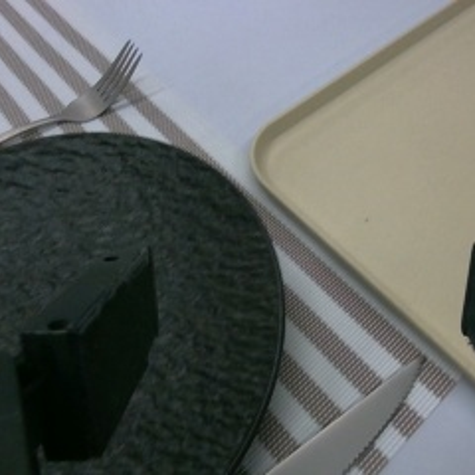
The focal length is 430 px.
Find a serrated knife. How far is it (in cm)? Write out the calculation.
Location: (353, 424)
Endpoints: (343, 414), (368, 446)
Span in pixels = √((368 - 343)² + (446 - 414)²) = 41 px
Actual span ≈ 1.6 cm
Depth = focal length · actual span / span in pixels = 430 · 1.6 / 41 = 16.8 cm
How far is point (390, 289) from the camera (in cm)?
21.6
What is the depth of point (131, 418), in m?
0.173
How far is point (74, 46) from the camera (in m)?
0.316
